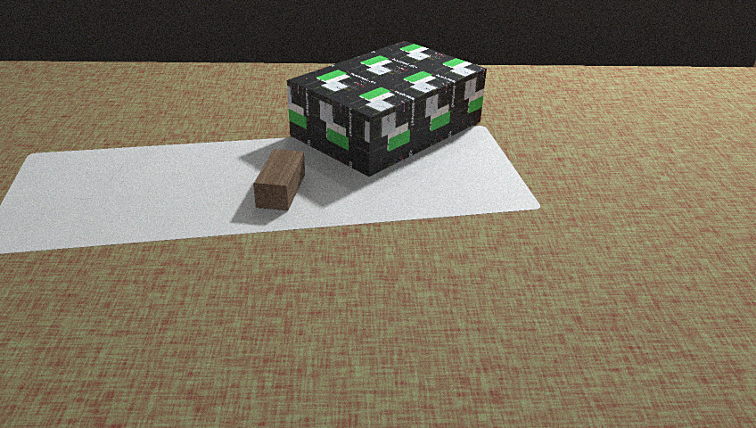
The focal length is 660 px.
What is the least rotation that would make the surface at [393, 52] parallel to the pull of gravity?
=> 90 degrees
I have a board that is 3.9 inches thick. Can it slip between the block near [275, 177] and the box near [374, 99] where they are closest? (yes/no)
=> no
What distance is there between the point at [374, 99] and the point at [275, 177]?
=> 6.0 inches
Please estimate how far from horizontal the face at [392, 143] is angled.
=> 90 degrees
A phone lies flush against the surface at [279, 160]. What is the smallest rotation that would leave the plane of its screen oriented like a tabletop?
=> 0 degrees
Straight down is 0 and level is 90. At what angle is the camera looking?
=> 56 degrees
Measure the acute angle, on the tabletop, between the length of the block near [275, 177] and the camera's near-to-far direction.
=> 7 degrees
